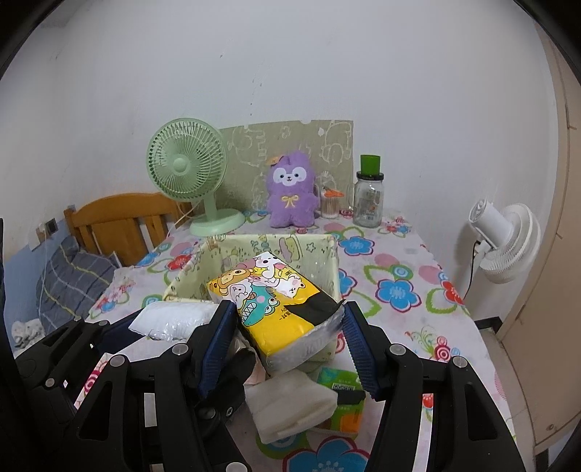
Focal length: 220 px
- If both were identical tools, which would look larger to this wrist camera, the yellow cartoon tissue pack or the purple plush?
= the yellow cartoon tissue pack
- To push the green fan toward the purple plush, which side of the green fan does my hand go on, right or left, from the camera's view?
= left
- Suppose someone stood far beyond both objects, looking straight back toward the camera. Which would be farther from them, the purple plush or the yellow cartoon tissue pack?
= the yellow cartoon tissue pack
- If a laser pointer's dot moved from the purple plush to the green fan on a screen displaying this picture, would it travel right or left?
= left
